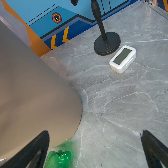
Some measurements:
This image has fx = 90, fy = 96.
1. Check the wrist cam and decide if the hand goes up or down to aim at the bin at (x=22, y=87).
Up, in the image.
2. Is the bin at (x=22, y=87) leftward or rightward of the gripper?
Confirmed: left.
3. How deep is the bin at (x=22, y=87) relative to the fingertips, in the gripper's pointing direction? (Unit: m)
Approx. 0.058 m.
